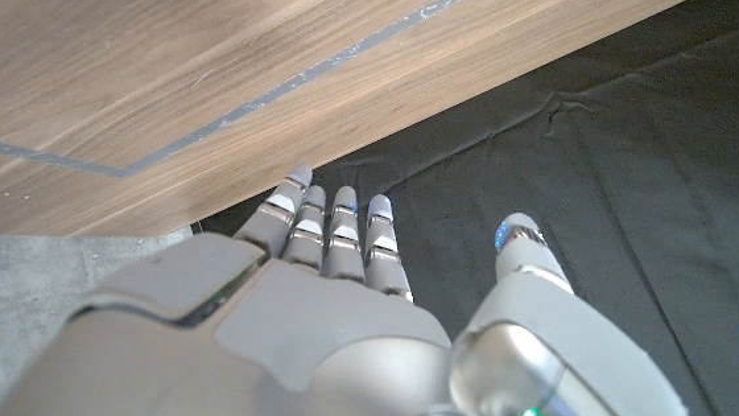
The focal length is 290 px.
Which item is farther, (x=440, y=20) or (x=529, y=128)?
(x=529, y=128)

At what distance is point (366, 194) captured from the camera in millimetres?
573

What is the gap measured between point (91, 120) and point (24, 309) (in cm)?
35.3

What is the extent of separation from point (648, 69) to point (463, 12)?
0.365 meters

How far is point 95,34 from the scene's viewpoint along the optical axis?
217mm

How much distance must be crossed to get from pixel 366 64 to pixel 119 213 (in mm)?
456

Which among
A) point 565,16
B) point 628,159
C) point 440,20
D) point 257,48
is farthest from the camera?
point 628,159

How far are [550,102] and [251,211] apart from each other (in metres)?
0.607

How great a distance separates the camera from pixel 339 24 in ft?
0.927

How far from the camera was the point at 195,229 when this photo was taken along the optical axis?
2.212 ft

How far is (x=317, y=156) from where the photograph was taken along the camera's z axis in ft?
1.788

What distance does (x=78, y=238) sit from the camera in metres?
0.514

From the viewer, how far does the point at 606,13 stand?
1.400 ft

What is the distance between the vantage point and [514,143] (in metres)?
0.503

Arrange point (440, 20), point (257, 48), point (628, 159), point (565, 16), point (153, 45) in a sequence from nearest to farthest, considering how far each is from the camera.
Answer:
1. point (153, 45)
2. point (257, 48)
3. point (440, 20)
4. point (565, 16)
5. point (628, 159)

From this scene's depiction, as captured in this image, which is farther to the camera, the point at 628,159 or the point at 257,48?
the point at 628,159

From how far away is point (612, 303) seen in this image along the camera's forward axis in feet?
1.473

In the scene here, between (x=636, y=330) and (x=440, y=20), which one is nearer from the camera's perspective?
(x=440, y=20)

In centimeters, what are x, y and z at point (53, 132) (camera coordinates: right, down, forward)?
(-30.3, -6.6, 28.7)

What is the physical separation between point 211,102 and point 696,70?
27.28 inches

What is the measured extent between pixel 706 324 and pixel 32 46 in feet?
2.613

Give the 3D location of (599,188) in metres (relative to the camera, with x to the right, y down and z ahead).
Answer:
(0.367, -0.029, 0.462)

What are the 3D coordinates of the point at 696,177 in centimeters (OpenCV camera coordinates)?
(48.6, -4.1, 43.0)
